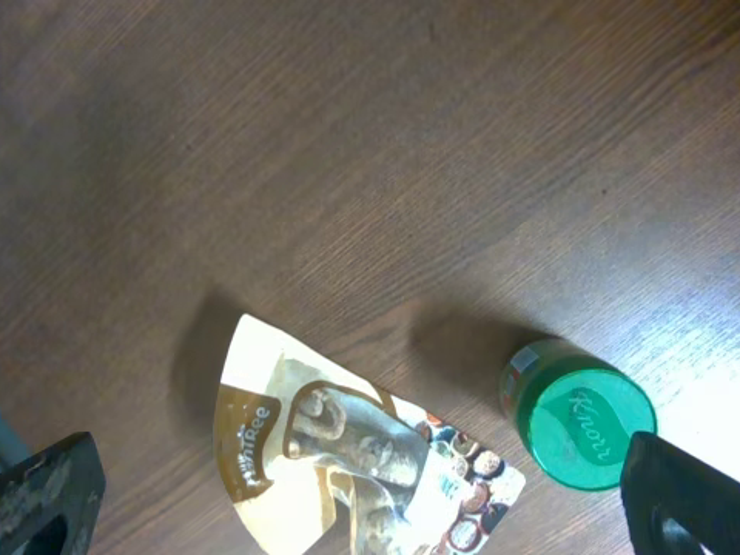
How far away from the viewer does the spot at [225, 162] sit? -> It's about 344 millimeters away.
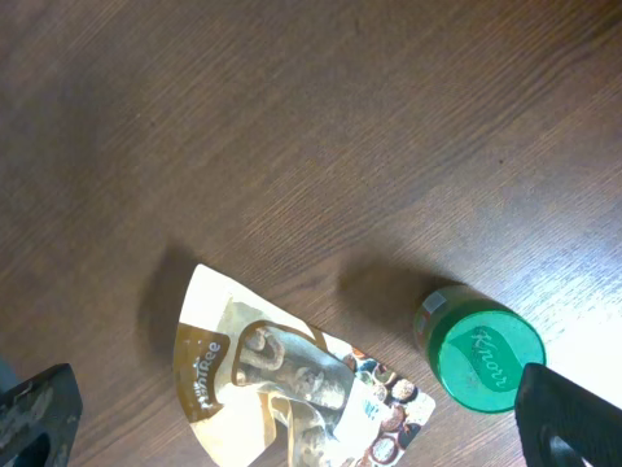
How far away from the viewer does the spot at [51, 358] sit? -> It's about 363 millimeters away.
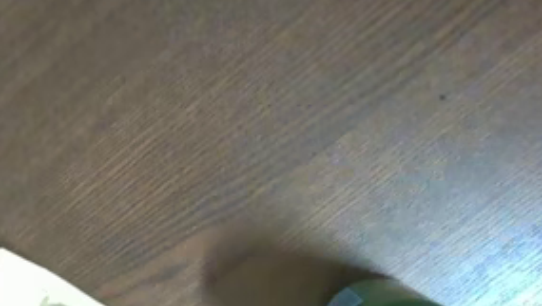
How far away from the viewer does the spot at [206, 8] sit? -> It's about 340 millimeters away.
